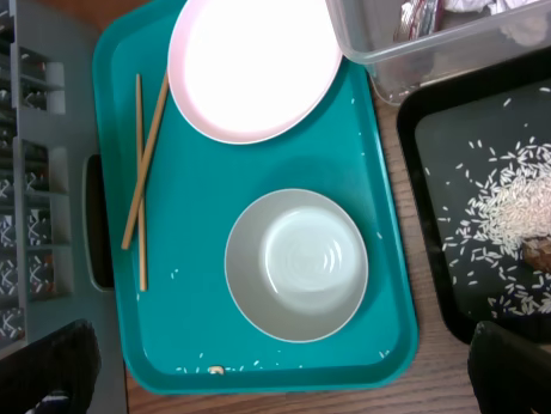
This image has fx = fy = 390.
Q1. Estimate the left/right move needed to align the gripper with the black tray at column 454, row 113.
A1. From here, 5.3 inches right.

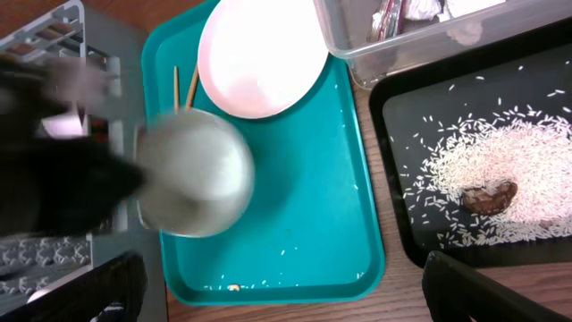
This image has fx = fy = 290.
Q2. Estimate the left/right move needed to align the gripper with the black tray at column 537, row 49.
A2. From here, 9.0 inches right.

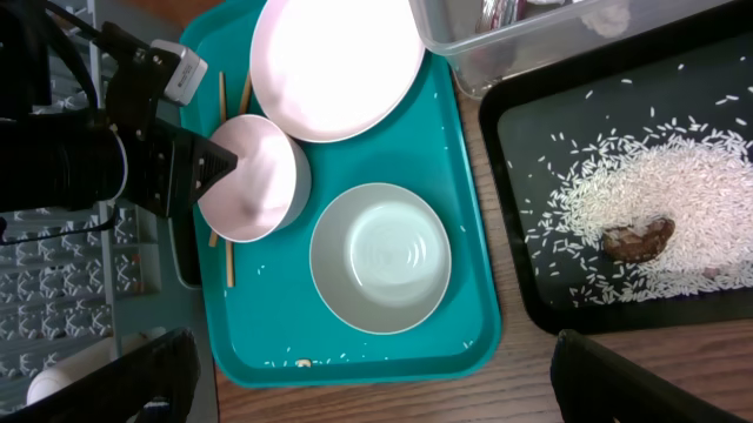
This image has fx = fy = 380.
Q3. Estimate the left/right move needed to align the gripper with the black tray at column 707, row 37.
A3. From here, 8.7 inches right.

